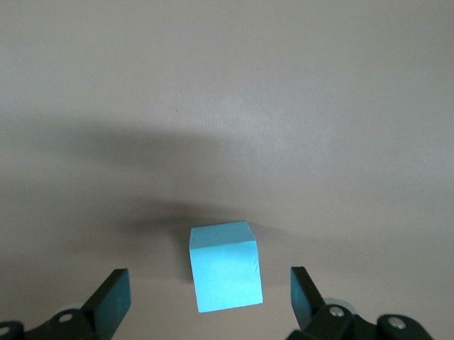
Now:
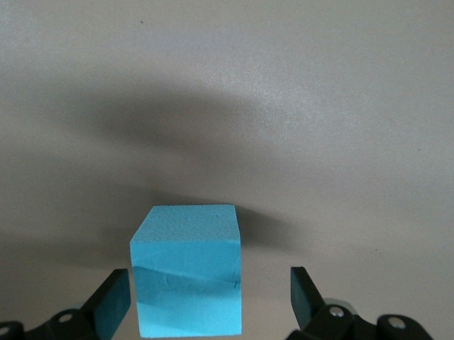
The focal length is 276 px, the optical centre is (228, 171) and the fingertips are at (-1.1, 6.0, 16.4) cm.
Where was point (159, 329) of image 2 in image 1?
[210, 305]
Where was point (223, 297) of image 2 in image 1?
[248, 279]
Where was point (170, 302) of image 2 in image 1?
[215, 286]
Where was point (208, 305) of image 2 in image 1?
[239, 285]
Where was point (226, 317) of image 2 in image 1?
[252, 292]
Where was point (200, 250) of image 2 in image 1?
[230, 250]
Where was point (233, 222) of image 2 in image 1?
[248, 231]
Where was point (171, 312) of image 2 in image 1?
[216, 293]
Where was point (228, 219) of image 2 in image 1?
[245, 230]
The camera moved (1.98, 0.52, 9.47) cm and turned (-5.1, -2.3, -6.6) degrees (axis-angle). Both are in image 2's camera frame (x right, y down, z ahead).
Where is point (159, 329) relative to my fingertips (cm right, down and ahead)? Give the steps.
Match in image 1: (210, 305)
Lens distortion: small
With the camera's turn undone = (210, 305) rotated by (5.1, 2.3, 6.6) degrees = (208, 273)
Parallax in y = 273 - 329 = -56 px
Pixels from centre = 273 - 171 = 102 px
Depth = (focal length × move down - pixels from centre × move ahead) / parallax = (276 × 0.52 - 102 × 9.47) / (-56) = (143.52 - 965.94) / (-56) = -822.42 / (-56) = 14.7 cm
Right of the camera = (x - centre x) × depth / focal length = (159 - 228) × 14.7 / 276 = -3.7 cm
Down from the camera = (y - centre y) × depth / focal length = (329 - 171) × 14.7 / 276 = 8.4 cm
Offset = (right, down, depth) - fingertips = (-3.7, 8.4, 14.7) - (-1.1, 6.0, 16.4) = (-2.6, 2.4, -1.7) cm
Would closing now pinch that exact spot? no
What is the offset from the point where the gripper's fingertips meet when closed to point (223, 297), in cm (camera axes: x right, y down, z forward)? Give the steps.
Match in image 1: (248, 279)
Lens distortion: small
With the camera's turn undone = (248, 279) rotated by (5.1, 2.3, 6.6) degrees = (248, 254)
Parallax in y = 254 - 297 = -43 px
Pixels from centre = 254 - 171 = 83 px
Depth = (focal length × move down - pixels from centre × move ahead) / parallax = (276 × 0.52 - 83 × 9.47) / (-43) = (143.52 - 786.01) / (-43) = -642.49 / (-43) = 14.9 cm
Right of the camera = (x - centre x) × depth / focal length = (223 - 228) × 14.9 / 276 = -0.3 cm
Down from the camera = (y - centre y) × depth / focal length = (297 - 171) × 14.9 / 276 = 6.8 cm
Offset = (right, down, depth) - fingertips = (-0.3, 6.8, 14.9) - (-1.1, 6.0, 16.4) = (0.8, 0.8, -1.5) cm
Would closing now pinch that exact spot? yes
